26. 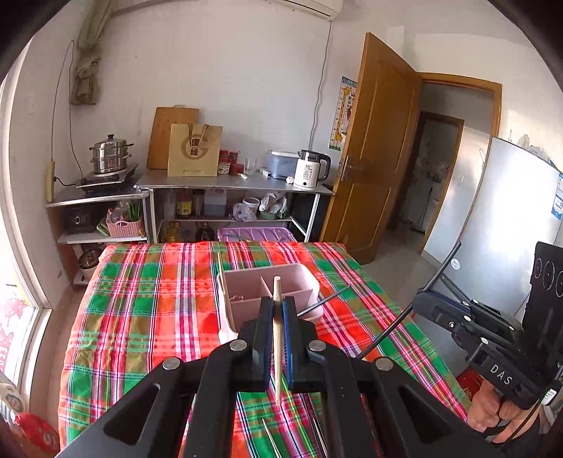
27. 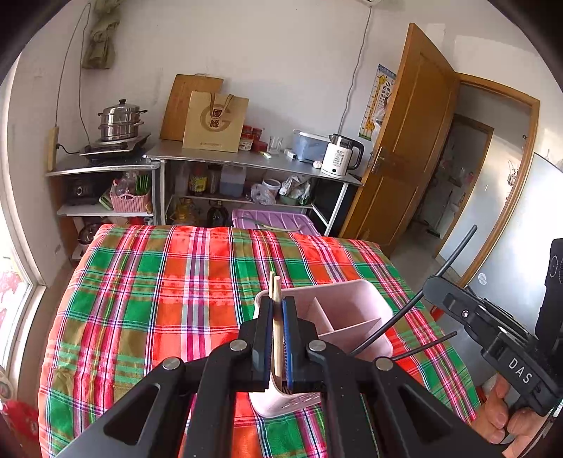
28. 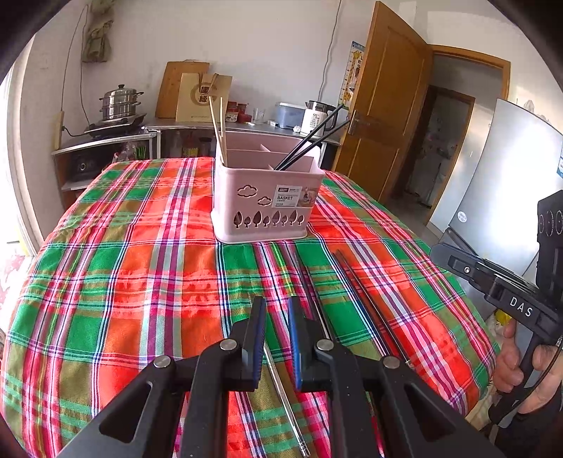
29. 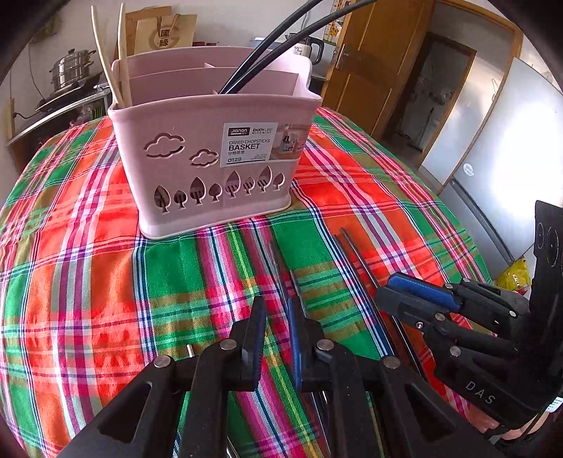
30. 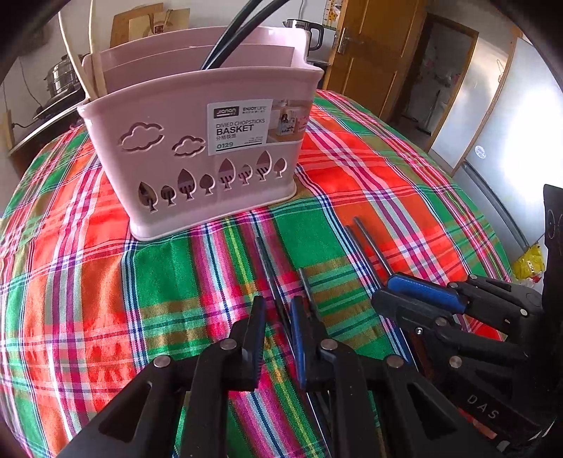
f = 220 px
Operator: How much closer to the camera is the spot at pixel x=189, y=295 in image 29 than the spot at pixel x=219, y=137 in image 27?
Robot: 0.88 m.
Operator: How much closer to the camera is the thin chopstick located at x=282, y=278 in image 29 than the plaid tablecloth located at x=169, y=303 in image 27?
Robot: 0.15 m.
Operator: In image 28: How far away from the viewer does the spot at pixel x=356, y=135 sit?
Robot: 1.28 m.
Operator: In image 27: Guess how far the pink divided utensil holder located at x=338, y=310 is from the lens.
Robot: 0.25 m.
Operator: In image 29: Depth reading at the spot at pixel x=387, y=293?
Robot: 0.13 m.
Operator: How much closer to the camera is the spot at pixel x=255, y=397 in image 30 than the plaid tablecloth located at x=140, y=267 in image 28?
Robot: 0.13 m.
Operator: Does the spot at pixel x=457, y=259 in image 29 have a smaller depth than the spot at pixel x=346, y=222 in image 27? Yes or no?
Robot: Yes.
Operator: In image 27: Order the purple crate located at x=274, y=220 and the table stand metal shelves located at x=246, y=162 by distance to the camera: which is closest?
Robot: The table stand metal shelves.
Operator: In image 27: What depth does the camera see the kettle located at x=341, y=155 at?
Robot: 1.06 m.
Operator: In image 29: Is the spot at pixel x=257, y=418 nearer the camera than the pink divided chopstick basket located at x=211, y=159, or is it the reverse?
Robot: The spot at pixel x=257, y=418.
